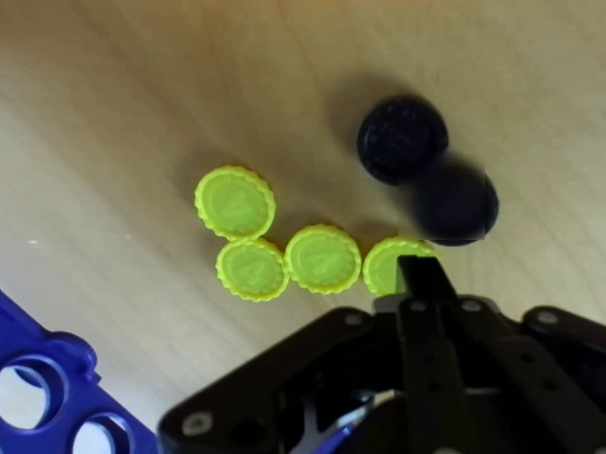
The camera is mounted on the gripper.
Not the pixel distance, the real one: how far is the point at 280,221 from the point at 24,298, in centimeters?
Best guess: 14.8 cm.
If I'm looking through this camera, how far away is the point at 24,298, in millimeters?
That's 246 mm.
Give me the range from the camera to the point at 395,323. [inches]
Approximately 5.0 in.
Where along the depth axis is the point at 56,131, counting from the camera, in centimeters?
It's roughly 19.1 cm from the lens.
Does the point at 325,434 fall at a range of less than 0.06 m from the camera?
no
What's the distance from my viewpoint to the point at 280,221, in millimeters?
Roughly 190 mm from the viewpoint.
